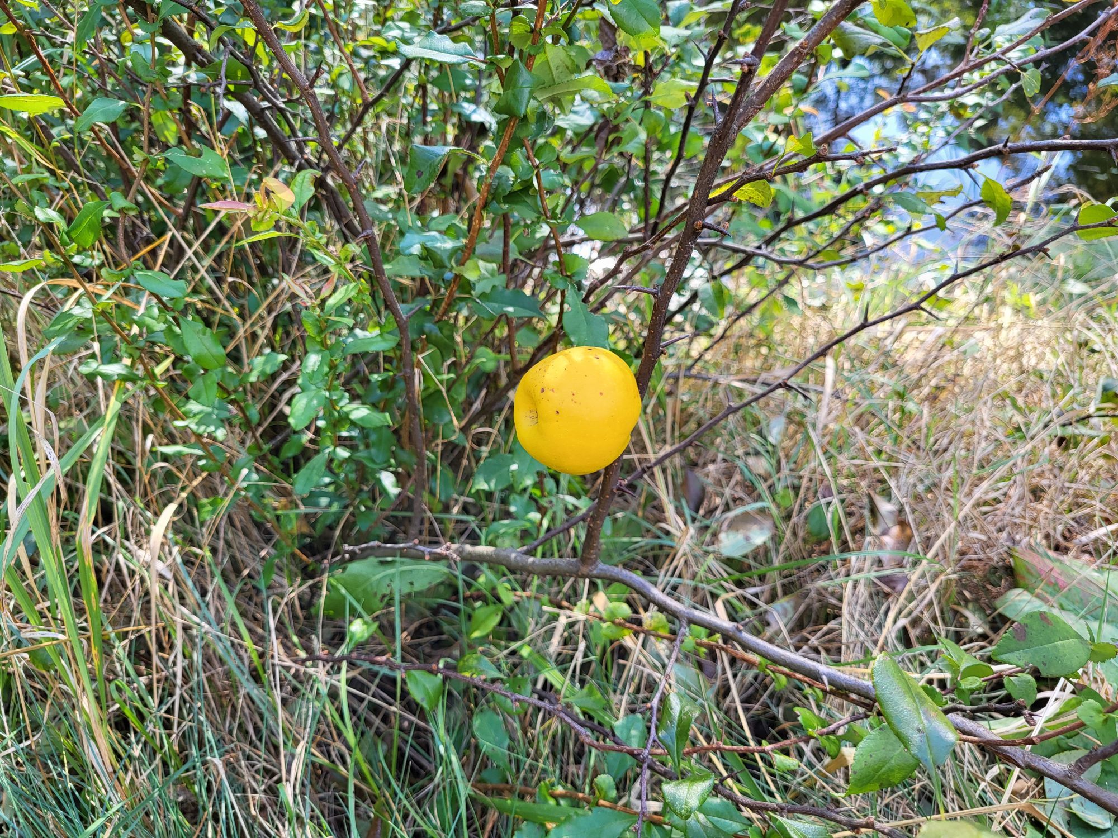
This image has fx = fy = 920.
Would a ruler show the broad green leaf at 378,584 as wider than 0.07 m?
Nope.
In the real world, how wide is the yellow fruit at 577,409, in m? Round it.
Around 0.05 m.
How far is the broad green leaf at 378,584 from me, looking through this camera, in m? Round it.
Around 0.54 m.
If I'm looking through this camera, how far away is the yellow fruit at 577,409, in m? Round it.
Around 0.36 m.
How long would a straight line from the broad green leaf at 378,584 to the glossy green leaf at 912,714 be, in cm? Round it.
Around 32 cm.
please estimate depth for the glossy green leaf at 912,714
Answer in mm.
Around 317 mm.
